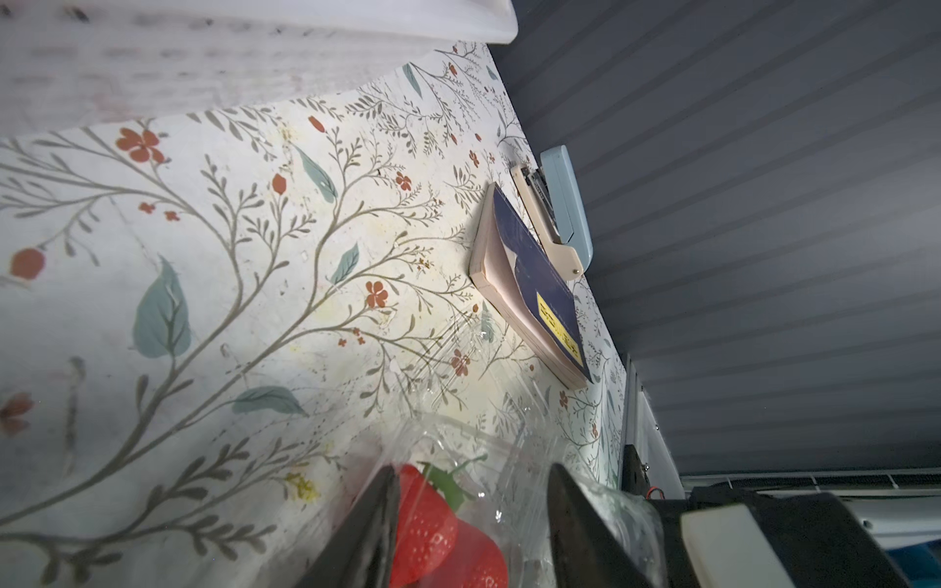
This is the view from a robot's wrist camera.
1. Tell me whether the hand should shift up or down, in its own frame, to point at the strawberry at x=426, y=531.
You'd move down.
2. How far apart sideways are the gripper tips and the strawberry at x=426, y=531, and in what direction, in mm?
16 millimeters left, approximately.
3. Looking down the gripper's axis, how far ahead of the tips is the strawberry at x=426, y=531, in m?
About 0.007 meters, forward only.
